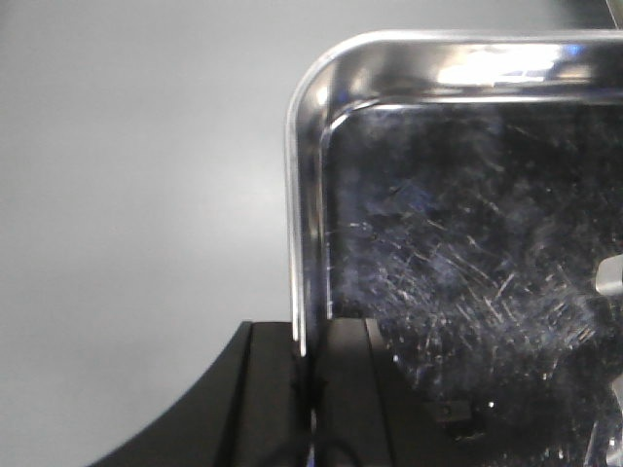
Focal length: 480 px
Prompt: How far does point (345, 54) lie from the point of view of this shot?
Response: 14.8 cm

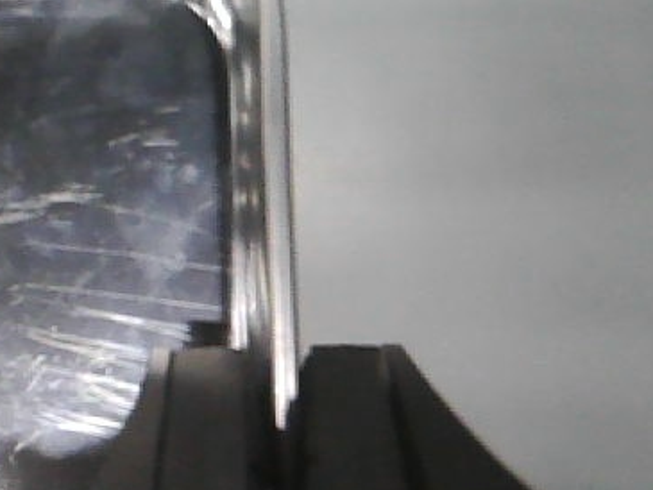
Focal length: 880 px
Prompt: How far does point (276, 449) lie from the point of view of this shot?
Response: 10.2 cm

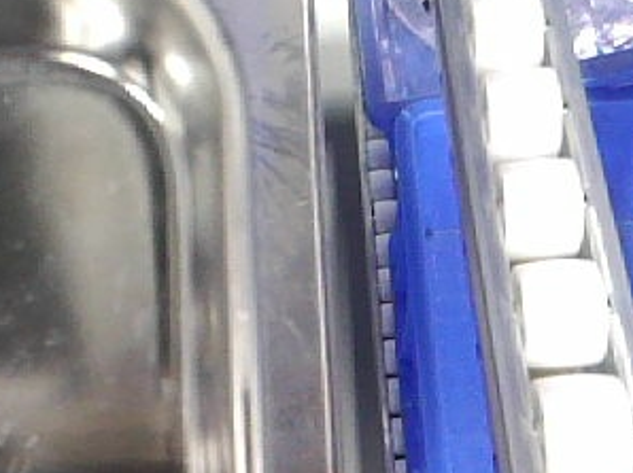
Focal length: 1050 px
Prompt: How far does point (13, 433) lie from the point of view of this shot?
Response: 16.1 cm

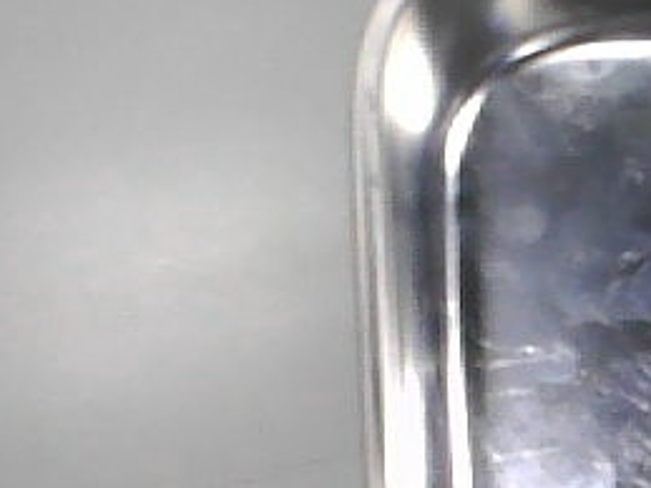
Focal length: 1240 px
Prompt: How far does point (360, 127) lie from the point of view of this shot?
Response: 14.1 cm

